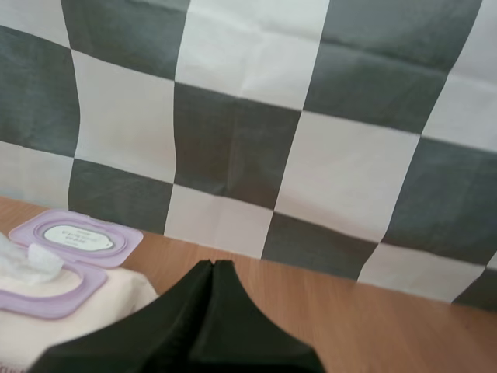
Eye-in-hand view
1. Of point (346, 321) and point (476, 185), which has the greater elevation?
Point (476, 185).
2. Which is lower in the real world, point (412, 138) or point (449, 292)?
Point (449, 292).
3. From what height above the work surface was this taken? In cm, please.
Approx. 25.7 cm.
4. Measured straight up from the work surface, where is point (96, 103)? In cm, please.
Approx. 17.6 cm.
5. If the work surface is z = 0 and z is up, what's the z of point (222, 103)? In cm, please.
Approx. 21.8 cm.
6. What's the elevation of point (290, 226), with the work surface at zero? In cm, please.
Approx. 6.6 cm.
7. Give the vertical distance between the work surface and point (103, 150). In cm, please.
Approx. 10.9 cm.
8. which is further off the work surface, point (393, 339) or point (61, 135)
Point (61, 135).
